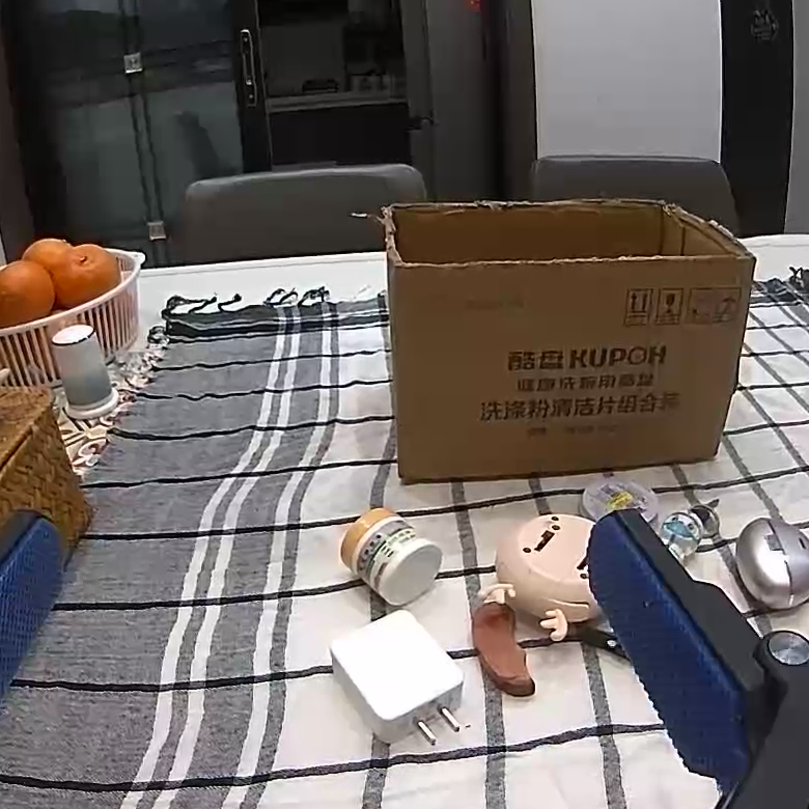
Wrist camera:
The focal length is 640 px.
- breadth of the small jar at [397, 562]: 0.036 m.
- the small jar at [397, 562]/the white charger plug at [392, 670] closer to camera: The white charger plug.
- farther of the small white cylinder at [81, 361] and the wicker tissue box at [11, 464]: The small white cylinder.
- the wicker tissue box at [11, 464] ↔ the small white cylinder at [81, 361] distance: 0.208 m.
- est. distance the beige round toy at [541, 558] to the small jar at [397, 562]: 0.072 m.
